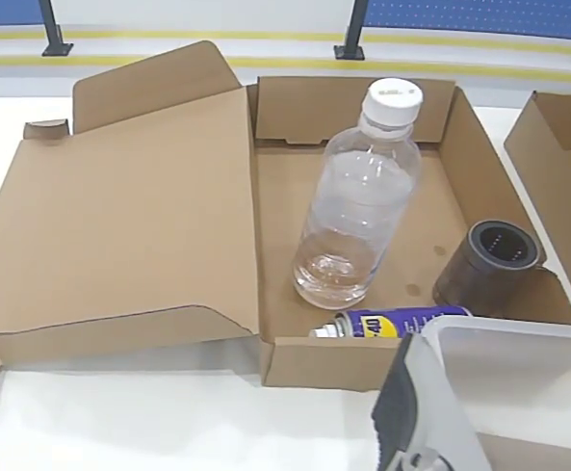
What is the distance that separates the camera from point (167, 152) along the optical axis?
1.518 ft

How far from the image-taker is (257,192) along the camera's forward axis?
49.9cm

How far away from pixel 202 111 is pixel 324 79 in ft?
0.427

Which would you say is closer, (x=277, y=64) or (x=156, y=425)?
(x=156, y=425)

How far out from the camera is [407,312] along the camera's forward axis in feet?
1.198

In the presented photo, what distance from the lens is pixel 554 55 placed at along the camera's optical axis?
2.564 metres

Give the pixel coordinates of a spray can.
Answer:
(397,324)

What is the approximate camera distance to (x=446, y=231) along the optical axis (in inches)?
19.40

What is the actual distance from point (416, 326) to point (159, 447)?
0.671 ft

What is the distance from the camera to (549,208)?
0.506 meters

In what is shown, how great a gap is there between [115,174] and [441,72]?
220.6 centimetres

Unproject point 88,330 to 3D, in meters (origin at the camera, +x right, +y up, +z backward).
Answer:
(-0.125, -0.060, -0.275)

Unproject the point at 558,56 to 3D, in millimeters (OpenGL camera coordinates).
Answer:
(1240, 819, -2567)

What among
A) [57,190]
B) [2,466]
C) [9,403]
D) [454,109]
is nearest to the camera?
[2,466]

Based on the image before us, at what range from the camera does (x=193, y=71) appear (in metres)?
0.504

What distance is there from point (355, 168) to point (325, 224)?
0.152 ft

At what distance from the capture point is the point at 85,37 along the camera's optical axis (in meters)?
2.369

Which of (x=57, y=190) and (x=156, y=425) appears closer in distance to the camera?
(x=156, y=425)
